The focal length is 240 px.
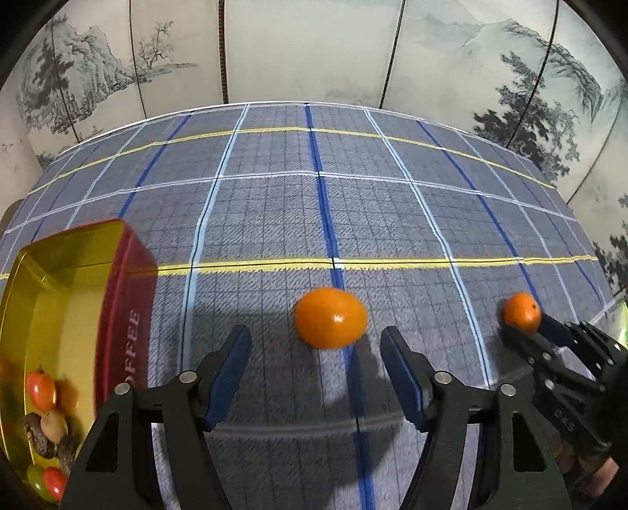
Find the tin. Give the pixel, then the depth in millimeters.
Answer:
[130,283], 114 millimeters

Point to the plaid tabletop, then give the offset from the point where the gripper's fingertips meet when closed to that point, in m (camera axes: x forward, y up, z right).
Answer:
(275, 220), offset (0.059, 0.071, -0.032)

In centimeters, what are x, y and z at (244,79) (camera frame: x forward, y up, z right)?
(53.9, 55.5, -21.1)

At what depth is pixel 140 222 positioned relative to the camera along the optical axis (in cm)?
18.0

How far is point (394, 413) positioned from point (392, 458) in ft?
0.098

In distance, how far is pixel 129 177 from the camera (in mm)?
218

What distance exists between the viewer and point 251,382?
0.123m

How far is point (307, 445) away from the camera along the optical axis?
0.344 ft

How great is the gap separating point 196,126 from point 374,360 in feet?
1.249

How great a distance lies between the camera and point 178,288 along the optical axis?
0.492 feet

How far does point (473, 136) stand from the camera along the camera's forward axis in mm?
393

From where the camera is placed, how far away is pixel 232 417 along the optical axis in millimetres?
110

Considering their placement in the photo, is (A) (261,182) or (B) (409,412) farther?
(A) (261,182)

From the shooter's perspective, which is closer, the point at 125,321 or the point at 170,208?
the point at 125,321

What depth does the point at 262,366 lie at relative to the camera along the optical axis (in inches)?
5.08

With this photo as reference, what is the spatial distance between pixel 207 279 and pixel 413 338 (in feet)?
0.479

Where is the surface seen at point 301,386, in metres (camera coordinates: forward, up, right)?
(0.124, -0.069, -0.007)

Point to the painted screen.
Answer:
[314,51]

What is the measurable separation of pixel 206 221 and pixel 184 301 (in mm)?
73

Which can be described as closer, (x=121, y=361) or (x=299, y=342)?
(x=121, y=361)
